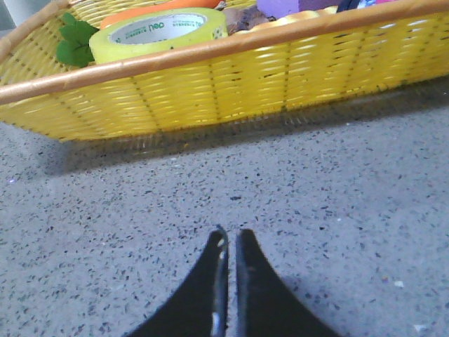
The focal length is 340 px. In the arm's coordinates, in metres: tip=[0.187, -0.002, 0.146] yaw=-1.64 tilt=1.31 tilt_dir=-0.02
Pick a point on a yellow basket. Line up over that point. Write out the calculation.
Yellow basket: pixel (232, 84)
Going straight down, the gripper lands at: (246, 313)
Error right in the picture: about 0.007 m (measured in the arm's xy plane; from this camera angle, the point appears left of the landing spot)
Error up in the picture: about 0.120 m
Picture right, in the arm's axes = (cos(yaw), sin(yaw)) = (cos(-1.64), sin(-1.64)) = (-0.069, -0.998)
Picture up, in the arm's axes = (-sin(yaw), cos(yaw)) = (0.998, -0.069)
Move = error right * picture right + error up * picture up = 0.007 * (-0.069, -0.998) + 0.120 * (0.998, -0.069) = (0.119, -0.015) m
Goal = tip + move = (0.187, -0.002) + (0.119, -0.015) = (0.306, -0.017) m
Length of the move = sqrt(0.119^2 + (-0.015)^2) = 0.120 m
Already lined up (within 0.02 m)? 0.120 >= 0.02, so no
